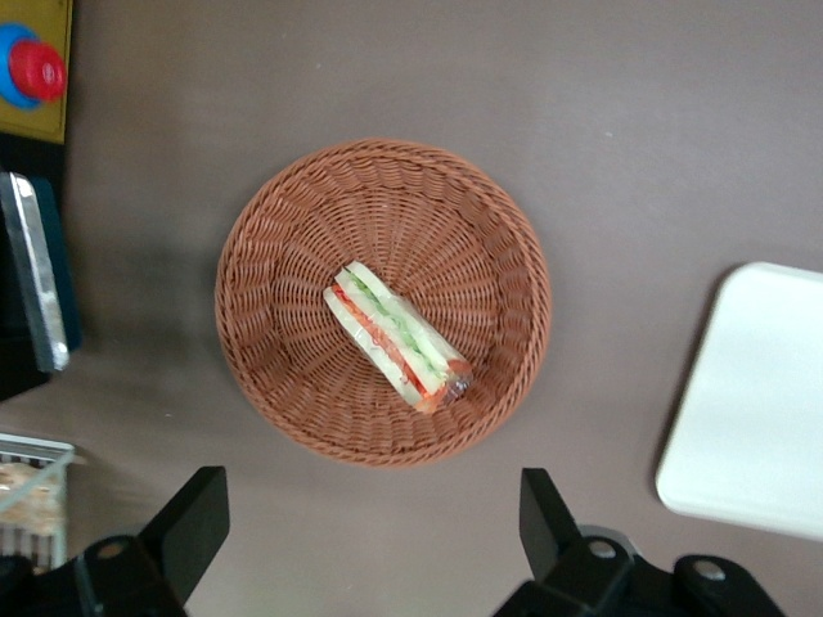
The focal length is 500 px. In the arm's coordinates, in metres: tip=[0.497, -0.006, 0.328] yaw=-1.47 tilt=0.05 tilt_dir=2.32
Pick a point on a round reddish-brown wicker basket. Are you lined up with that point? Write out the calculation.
Round reddish-brown wicker basket: pixel (277, 225)
Where the gripper would land: (410, 321)
Offset right in the image ≈ -0.120 m
Offset up in the image ≈ 0.075 m
Image right, in the arm's axes = (cos(yaw), sin(yaw)) = (cos(-1.47), sin(-1.47)) = (0.101, -0.995)
Image up, in the arm's axes = (-sin(yaw), cos(yaw)) = (0.995, 0.101)
Move = offset right × image right + offset up × image up = -0.120 × (0.101, -0.995) + 0.075 × (0.995, 0.101) = (0.063, 0.127) m
Target = tip + move = (0.497, -0.006) + (0.063, 0.127) = (0.560, 0.121) m
Distance to move = √(0.063² + 0.127²) = 0.142 m
Lined up (within 0.02 m)? 0.142 ≥ 0.02, so no
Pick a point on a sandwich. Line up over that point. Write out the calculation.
Sandwich: pixel (395, 337)
Where the gripper would land: (410, 321)
Offset right in the image ≈ -0.011 m
Offset up in the image ≈ -0.012 m
Image right, in the arm's axes = (cos(yaw), sin(yaw)) = (cos(-1.47), sin(-1.47)) = (0.101, -0.995)
Image up, in the arm's axes = (-sin(yaw), cos(yaw)) = (0.995, 0.101)
Move = offset right × image right + offset up × image up = -0.011 × (0.101, -0.995) + (-0.012) × (0.995, 0.101) = (-0.013, 0.010) m
Target = tip + move = (0.497, -0.006) + (-0.013, 0.010) = (0.484, 0.004) m
Distance to move = √((-0.013)² + 0.010²) = 0.016 m
Lined up before the move (within 0.02 m)? 0.016 < 0.02, so yes
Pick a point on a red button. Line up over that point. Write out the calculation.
Red button: pixel (35, 71)
Where the gripper would land: (410, 321)
Offset right in the image ≈ -0.281 m
Offset up in the image ≈ 0.191 m
Image right, in the arm's axes = (cos(yaw), sin(yaw)) = (cos(-1.47), sin(-1.47)) = (0.101, -0.995)
Image up, in the arm's axes = (-sin(yaw), cos(yaw)) = (0.995, 0.101)
Move = offset right × image right + offset up × image up = -0.281 × (0.101, -0.995) + 0.191 × (0.995, 0.101) = (0.162, 0.299) m
Target = tip + move = (0.497, -0.006) + (0.162, 0.299) = (0.659, 0.293) m
Distance to move = √(0.162² + 0.299²) = 0.340 m
Lined up before the move (within 0.02 m)? 0.340 ≥ 0.02, so no
